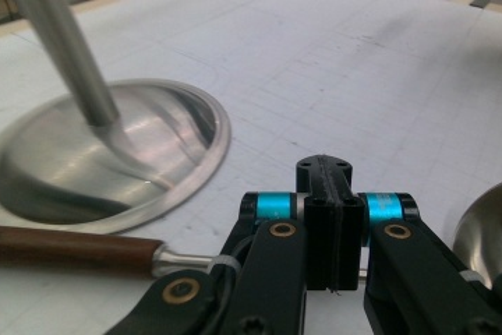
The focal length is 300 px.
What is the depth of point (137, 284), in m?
0.134
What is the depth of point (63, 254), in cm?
13.0
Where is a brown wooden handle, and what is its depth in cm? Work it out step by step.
Position in the image: (27, 247)
Edges: (76, 269), (79, 234)
Span in pixels = √((79 − 76)² + (269 − 234)²) = 35 px
Real span ≈ 1.6 cm
Distance from the camera = focal length × real span / span in pixels = 300 × 1.6 / 35 = 13.7 cm
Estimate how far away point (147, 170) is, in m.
0.174
